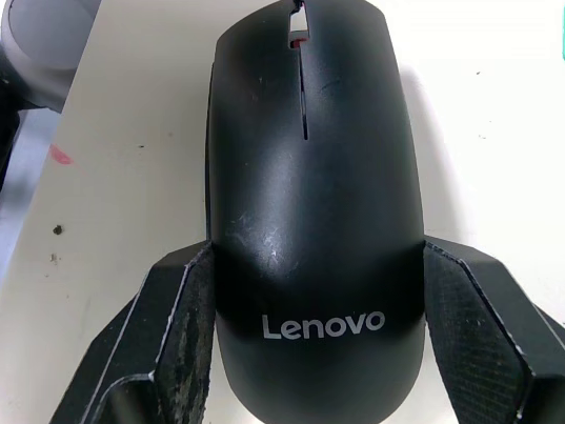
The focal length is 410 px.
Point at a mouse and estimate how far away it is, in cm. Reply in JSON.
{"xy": [314, 212], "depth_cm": 8.8}
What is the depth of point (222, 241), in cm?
9.4
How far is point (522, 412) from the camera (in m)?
0.056
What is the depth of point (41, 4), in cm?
25.6
